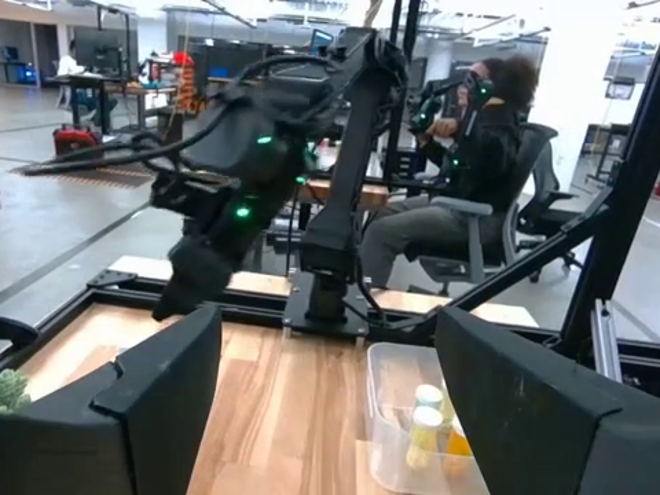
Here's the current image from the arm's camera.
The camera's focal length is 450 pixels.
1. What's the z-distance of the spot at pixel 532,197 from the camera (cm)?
321.7
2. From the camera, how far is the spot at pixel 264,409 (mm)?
505
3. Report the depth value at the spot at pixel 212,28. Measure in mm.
4469
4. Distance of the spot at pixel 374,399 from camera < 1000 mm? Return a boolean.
true
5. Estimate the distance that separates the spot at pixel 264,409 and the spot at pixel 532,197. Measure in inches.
123.6
